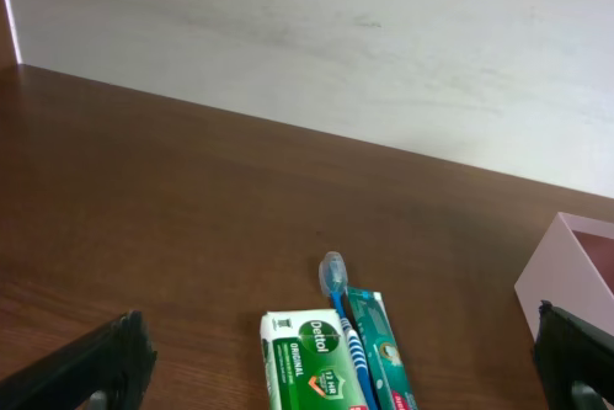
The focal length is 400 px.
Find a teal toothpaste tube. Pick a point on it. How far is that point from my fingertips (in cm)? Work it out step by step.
Where the fingertips would meet: at (342, 330), depth ≈ 9.5 cm
Teal toothpaste tube: at (388, 372), depth ≈ 26.4 cm
Forward = object depth − fingertip depth = 26.4 − 9.5 = 16.9 cm
Right of the fingertips ≈ 2.9 cm
Down from the fingertips ≈ 8.8 cm
Total distance = √(forward² + right² + down²) = √(16.9² + 2.9² + 8.8²) = 19.3 cm
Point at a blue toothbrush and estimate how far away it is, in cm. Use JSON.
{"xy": [334, 276], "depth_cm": 33.0}
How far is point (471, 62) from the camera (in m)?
0.56
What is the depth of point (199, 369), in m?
0.26
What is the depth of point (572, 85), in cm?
55.7
